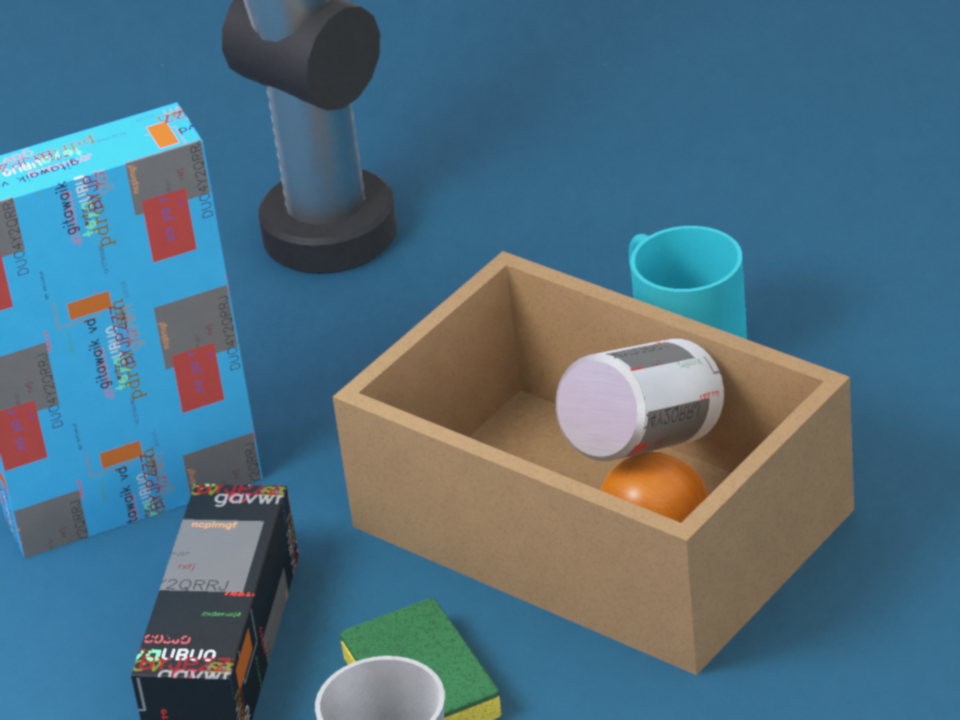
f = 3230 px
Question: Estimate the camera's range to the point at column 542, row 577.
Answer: Its depth is about 2.23 metres.

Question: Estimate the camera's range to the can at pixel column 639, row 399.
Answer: Its depth is about 2.19 metres.

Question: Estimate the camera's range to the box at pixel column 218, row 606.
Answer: Its depth is about 2.18 metres.

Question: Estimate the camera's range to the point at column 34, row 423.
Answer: Its depth is about 2.28 metres.

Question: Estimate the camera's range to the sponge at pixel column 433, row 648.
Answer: Its depth is about 2.19 metres.

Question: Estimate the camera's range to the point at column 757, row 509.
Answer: Its depth is about 2.18 metres.

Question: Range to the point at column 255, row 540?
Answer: Around 2.23 metres.

